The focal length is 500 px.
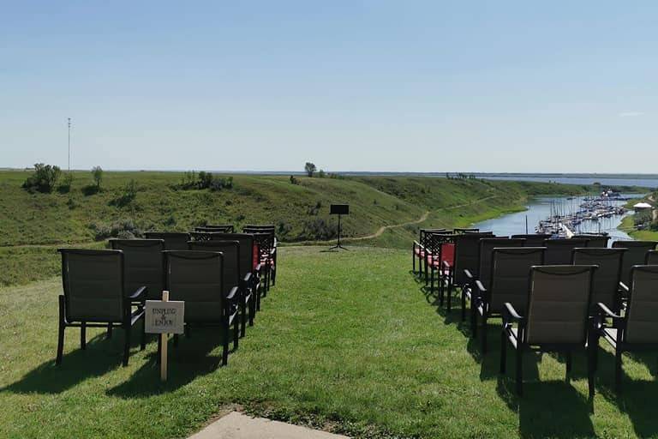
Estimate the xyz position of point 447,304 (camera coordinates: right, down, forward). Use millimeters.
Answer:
(1928, 1385, 8172)

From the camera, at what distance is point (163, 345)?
493 centimetres

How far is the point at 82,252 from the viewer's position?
5.29 metres

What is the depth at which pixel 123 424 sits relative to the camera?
13.1 ft

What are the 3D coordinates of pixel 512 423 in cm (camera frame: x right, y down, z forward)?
(146, 162, 399)

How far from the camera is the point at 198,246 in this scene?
6.39m

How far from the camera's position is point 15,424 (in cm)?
400

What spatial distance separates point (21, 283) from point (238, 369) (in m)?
13.1

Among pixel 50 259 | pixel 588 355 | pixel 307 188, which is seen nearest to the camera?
pixel 588 355

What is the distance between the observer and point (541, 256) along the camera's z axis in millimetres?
5746

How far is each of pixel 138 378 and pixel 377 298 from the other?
4.79m

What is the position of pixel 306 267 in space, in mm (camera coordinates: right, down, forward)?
(-579, 1235, 12836)

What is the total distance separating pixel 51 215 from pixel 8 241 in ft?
21.6

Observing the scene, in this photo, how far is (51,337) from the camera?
6.50 metres

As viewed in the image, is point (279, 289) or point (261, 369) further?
point (279, 289)

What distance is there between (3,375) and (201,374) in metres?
2.05

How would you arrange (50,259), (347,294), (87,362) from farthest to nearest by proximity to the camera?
(50,259) > (347,294) > (87,362)

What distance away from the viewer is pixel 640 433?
151 inches

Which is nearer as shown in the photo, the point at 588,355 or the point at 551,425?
the point at 551,425

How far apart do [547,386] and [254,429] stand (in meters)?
2.78

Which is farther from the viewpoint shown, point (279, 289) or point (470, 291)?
point (279, 289)

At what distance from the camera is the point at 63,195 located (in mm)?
40969

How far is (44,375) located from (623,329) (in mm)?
5687
